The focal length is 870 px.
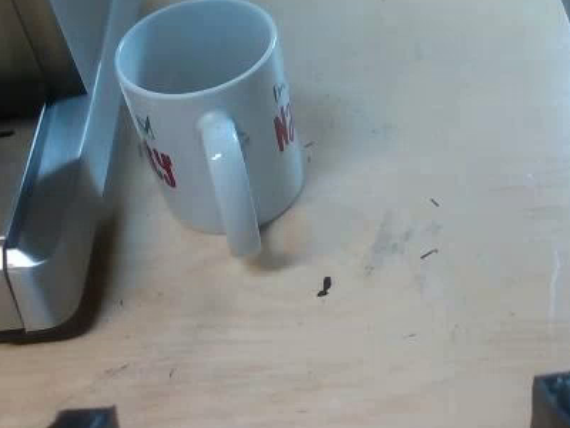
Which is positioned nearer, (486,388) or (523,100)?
(486,388)

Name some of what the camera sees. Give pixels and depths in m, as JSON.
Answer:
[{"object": "pale wooden tabletop", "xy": [452, 330], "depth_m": 0.404}, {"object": "stainless-steel espresso machine", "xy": [53, 236], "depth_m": 0.415}]

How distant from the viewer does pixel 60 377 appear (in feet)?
1.378

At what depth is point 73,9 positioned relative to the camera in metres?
0.487

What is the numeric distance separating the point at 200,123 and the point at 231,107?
0.054ft

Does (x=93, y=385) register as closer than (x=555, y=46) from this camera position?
Yes

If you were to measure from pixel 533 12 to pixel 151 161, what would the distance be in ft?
0.916

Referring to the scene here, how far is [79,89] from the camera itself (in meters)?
0.486

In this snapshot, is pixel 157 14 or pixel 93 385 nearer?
pixel 93 385

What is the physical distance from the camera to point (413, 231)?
45.2 cm

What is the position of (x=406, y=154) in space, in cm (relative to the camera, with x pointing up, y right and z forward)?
(3.4, 6.9, 49.5)

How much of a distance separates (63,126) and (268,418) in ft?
0.641

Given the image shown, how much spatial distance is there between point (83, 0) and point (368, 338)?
0.255 metres

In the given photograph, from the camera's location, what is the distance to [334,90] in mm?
547

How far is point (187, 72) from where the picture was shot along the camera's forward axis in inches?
18.63

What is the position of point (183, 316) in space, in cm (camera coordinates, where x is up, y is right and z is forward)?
(-5.1, -5.1, 43.6)

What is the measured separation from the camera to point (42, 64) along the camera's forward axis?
0.475m

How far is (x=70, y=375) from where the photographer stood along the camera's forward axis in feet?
1.378
